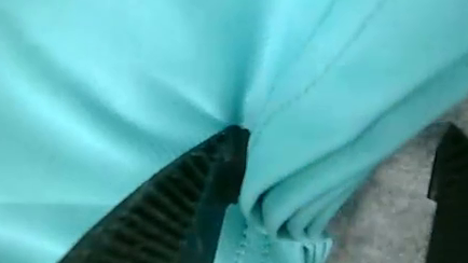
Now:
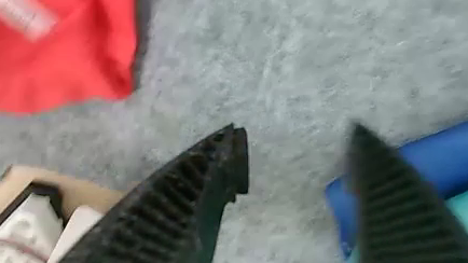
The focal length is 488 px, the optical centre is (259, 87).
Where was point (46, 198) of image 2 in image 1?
out of view
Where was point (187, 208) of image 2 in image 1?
on the gripper
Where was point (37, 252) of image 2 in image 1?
out of view
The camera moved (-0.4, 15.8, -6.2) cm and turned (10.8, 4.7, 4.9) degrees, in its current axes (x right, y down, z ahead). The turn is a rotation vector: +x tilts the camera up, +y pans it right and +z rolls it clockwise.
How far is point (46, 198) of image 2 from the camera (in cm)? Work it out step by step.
Match in image 1: out of view, so can't triangulate
Estimated depth ~ 25.6 cm
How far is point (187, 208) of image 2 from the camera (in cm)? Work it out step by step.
Match in image 1: it moves with the camera, so can't triangulate
Estimated depth ~ 10.3 cm
